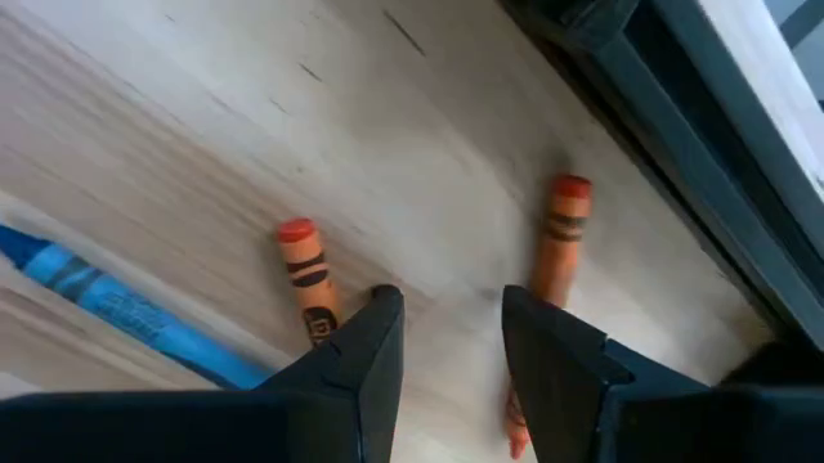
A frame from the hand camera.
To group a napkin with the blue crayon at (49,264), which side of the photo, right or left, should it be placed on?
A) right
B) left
B)

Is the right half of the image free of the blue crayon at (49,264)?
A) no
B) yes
B)

